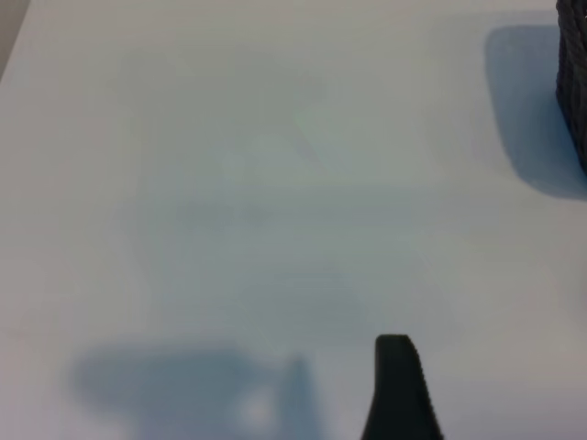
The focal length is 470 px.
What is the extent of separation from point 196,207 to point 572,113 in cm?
32.5

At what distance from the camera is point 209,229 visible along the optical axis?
373mm

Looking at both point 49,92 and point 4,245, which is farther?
point 49,92

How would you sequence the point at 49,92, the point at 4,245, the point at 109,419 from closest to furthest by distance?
the point at 109,419, the point at 4,245, the point at 49,92

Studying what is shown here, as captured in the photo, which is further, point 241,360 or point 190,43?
point 190,43

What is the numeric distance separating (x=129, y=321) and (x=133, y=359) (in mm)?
28

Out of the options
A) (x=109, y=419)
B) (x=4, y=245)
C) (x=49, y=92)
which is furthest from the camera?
(x=49, y=92)

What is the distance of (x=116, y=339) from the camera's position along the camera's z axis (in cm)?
32.8

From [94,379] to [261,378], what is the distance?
11.0cm

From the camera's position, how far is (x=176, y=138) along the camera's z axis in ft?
1.386

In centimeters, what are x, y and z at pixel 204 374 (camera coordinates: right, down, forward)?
(-6.3, 11.1, 31.5)

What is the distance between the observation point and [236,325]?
0.332 m

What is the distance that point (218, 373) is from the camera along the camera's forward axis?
315 mm

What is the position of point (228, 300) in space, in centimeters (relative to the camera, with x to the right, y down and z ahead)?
(-5.1, 6.7, 34.2)

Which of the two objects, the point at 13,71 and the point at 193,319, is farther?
the point at 13,71

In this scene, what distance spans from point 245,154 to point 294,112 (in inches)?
2.56

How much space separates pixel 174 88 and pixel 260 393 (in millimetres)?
292

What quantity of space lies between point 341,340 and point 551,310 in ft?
0.492

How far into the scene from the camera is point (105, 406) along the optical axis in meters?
0.305

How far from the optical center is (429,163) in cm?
40.4

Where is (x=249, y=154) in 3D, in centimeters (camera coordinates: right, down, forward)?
(-4.3, -4.6, 41.2)

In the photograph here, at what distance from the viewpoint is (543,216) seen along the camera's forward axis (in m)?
0.376

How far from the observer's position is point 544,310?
0.336 m
